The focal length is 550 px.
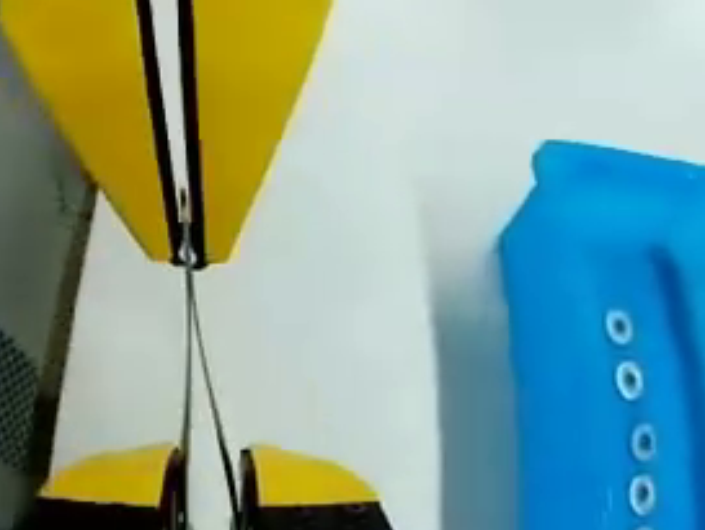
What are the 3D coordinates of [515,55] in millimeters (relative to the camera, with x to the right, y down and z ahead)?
(101, -116, 295)

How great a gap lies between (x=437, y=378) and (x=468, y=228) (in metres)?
0.07

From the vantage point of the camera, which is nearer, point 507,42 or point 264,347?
point 264,347

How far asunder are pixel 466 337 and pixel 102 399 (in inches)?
5.04

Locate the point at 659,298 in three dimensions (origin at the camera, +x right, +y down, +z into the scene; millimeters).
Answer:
(145, 21, 227)

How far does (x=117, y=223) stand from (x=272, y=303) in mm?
65

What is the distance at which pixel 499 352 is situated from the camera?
7.88 inches

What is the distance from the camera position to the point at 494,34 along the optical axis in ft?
0.99

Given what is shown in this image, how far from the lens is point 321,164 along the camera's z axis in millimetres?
223

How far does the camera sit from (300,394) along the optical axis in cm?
17.6

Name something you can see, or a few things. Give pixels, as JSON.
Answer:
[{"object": "thin metal tweezers", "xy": [192, 376]}, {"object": "container", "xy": [657, 402]}]

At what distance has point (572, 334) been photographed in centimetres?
16.0

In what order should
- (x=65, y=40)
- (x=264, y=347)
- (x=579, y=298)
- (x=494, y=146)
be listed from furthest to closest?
(x=494, y=146), (x=264, y=347), (x=579, y=298), (x=65, y=40)

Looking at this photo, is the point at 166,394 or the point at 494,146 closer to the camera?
the point at 166,394

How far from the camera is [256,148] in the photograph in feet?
0.26

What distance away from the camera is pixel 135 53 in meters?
0.07

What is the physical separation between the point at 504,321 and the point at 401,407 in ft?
0.18

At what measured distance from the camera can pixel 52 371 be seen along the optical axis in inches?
7.25
